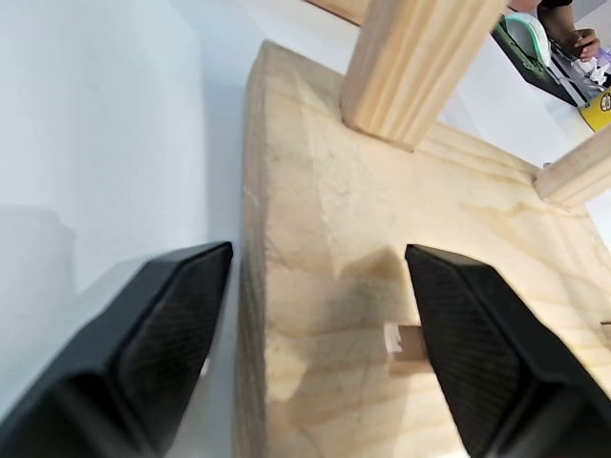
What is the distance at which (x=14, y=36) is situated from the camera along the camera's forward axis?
0.350ft

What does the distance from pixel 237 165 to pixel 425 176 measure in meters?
0.085

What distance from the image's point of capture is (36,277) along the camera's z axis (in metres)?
0.080

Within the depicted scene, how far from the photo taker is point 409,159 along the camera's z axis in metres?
0.131

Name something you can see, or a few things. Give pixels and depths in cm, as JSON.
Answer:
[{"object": "seat board", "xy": [315, 210], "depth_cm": 9.8}]

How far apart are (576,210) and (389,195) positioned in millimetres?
165

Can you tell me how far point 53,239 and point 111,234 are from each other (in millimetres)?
14

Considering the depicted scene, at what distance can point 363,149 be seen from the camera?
121mm

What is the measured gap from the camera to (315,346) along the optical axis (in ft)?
0.263

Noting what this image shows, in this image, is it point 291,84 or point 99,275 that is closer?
point 99,275

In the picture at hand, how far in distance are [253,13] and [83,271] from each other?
185mm

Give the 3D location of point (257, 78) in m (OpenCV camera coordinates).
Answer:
(-0.022, -0.069, 0.122)

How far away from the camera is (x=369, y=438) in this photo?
7.7cm

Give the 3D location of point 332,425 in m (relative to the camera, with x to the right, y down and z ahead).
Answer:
(0.006, 0.047, 0.074)

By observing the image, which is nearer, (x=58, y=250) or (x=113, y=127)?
(x=58, y=250)

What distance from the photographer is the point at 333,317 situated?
8.6 cm

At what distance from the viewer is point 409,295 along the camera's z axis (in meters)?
0.100
